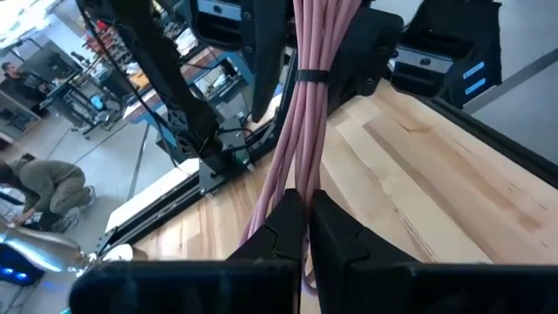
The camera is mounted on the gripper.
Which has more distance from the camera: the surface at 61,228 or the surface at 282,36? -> The surface at 61,228
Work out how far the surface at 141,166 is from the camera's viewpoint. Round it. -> 322 cm
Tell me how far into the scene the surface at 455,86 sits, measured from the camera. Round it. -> 58 cm
